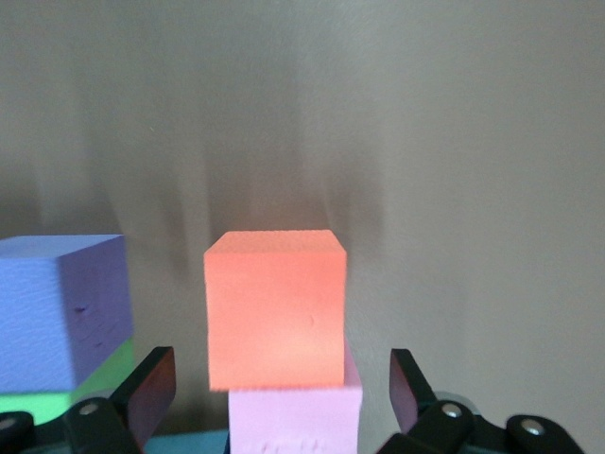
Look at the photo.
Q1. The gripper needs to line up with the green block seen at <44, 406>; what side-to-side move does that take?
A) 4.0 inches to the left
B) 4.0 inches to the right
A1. A) 4.0 inches to the left

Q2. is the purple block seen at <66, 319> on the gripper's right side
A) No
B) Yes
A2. A) No

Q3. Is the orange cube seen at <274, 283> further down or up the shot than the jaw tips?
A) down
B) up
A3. B) up

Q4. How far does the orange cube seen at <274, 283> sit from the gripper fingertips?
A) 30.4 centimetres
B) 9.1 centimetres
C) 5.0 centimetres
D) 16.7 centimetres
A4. C) 5.0 centimetres

